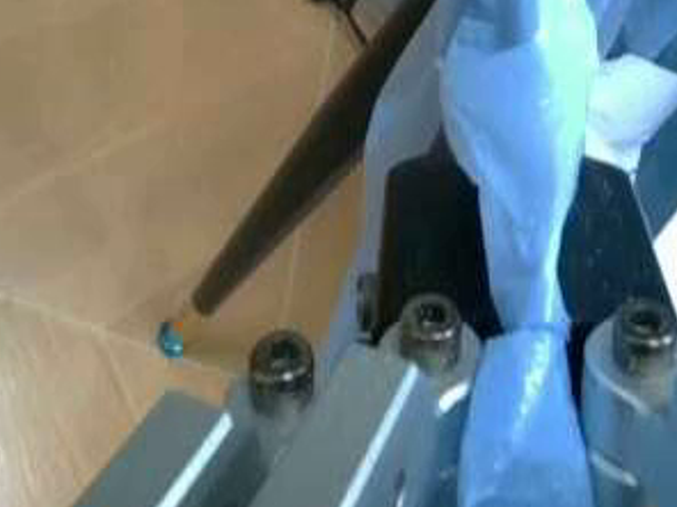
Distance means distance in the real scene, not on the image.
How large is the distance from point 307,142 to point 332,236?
1.349 ft

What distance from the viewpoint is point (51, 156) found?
0.882 m

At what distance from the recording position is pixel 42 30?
0.910 m

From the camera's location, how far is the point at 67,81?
908 mm

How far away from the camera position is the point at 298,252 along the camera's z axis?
970 mm

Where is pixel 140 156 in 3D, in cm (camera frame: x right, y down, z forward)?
(-23.3, -8.9, 92.1)

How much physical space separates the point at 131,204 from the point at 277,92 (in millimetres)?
227

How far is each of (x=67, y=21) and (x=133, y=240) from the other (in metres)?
0.221

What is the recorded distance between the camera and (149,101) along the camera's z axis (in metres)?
0.942

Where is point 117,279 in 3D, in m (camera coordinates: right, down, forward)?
(-0.243, 0.020, 0.878)

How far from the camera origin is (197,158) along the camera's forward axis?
37.35 inches

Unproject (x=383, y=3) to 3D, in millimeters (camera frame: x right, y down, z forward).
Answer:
(68, -276, 1071)

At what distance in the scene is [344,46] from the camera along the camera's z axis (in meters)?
1.072

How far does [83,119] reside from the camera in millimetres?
904

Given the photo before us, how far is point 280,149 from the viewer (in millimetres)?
996
